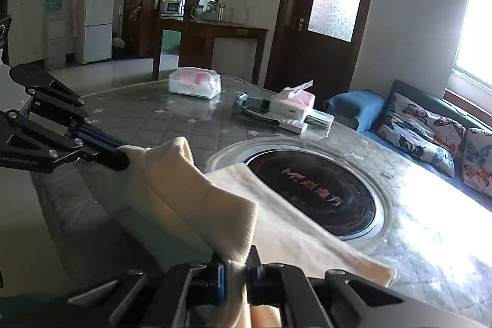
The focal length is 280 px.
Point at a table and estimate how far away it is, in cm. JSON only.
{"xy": [159, 113], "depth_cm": 59.4}
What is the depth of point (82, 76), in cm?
299.2
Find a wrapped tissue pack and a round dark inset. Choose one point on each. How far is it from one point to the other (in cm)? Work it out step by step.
Wrapped tissue pack: pixel (195, 83), depth ~ 68.5 cm
Round dark inset: pixel (320, 195), depth ~ 43.1 cm
Gap across the image ~ 37.0 cm
Depth gap = 68.5 - 43.1 = 25.4 cm
Distance = sqrt(gap across the image**2 + depth gap**2) = sqrt(37.0**2 + 25.4**2) = 44.9 cm
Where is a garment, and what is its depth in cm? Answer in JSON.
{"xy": [197, 202], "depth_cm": 15.8}
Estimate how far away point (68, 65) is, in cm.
344.4
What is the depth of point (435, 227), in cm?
39.4
